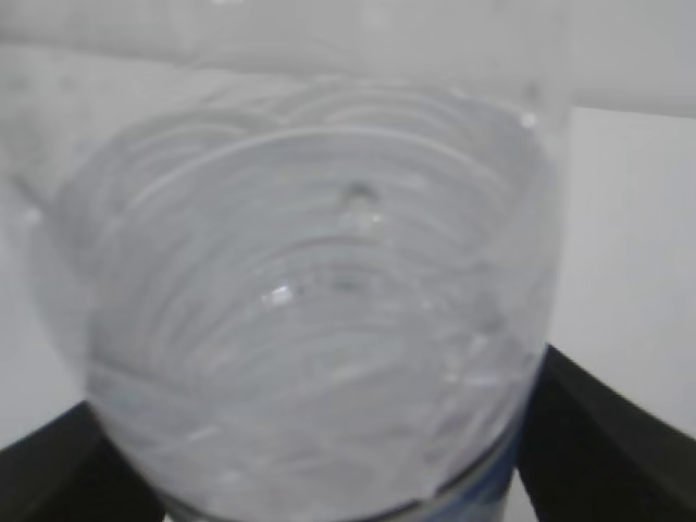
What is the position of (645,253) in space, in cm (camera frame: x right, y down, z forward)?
(14.4, 0.6, 26.4)

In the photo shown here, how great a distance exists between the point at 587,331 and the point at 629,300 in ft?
0.094

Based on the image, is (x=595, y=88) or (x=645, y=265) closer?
(x=645, y=265)

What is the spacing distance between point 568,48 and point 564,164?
9.6 cm

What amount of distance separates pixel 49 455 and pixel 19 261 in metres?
0.273

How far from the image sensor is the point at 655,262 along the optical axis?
25.8 cm

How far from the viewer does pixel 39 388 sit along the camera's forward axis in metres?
0.232

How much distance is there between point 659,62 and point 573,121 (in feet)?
0.209

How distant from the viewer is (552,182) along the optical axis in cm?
31.7

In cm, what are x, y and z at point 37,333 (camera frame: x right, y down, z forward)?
(-15.0, 4.4, 25.8)

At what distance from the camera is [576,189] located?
0.308 m

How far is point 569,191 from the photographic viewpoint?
30.8 centimetres

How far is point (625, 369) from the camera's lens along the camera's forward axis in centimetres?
21.5

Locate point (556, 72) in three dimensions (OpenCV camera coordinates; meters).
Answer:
(0.144, -0.118, 0.377)

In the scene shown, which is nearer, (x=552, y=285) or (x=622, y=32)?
(x=552, y=285)

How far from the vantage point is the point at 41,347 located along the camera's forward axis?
251 mm

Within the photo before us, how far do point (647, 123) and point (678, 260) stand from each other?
137mm

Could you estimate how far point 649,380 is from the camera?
210 millimetres

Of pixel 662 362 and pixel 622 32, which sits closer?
pixel 662 362

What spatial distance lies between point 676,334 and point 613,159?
0.455 feet

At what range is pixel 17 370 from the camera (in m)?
0.241
